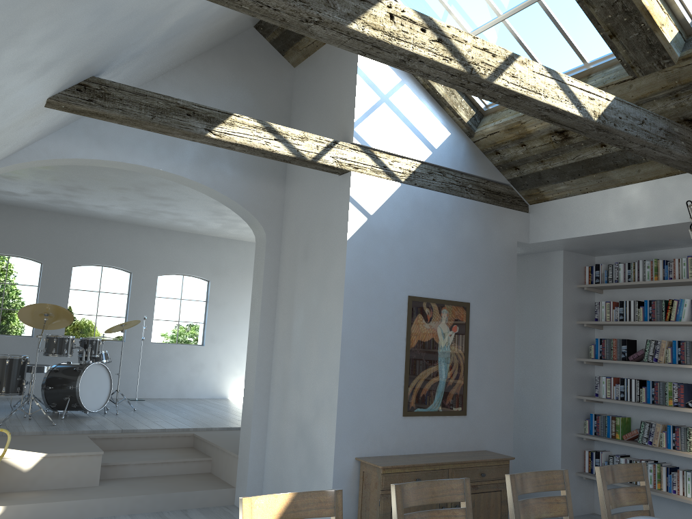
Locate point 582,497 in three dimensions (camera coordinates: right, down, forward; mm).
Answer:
(2489, 2507, 6376)

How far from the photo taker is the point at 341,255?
202 inches

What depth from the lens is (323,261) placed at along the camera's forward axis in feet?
17.7

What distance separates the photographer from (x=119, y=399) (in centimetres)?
994

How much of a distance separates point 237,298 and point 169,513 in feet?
19.8

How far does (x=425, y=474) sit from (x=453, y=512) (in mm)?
2033

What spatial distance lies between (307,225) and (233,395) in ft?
20.7

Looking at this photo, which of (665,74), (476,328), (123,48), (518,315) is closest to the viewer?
(123,48)

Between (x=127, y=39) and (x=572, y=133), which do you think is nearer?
(x=127, y=39)

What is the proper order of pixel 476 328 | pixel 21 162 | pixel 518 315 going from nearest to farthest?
1. pixel 21 162
2. pixel 476 328
3. pixel 518 315

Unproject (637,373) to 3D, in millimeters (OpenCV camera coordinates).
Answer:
(3002, 1181, 6247)

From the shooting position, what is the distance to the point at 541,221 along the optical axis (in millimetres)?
6175

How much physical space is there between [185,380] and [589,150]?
7.96 meters

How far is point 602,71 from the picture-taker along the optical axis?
4.81 m

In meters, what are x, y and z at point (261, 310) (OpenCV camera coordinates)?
(-0.84, 0.50, 5.99)

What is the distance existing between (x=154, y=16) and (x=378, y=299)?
9.12ft

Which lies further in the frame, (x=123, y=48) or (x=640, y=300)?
(x=640, y=300)

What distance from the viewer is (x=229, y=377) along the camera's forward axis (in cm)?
1113

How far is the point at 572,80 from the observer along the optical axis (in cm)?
372

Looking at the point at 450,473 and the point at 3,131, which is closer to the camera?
the point at 3,131

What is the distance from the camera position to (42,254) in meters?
9.65

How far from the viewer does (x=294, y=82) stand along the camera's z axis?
6.39m

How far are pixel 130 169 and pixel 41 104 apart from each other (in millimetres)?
1650
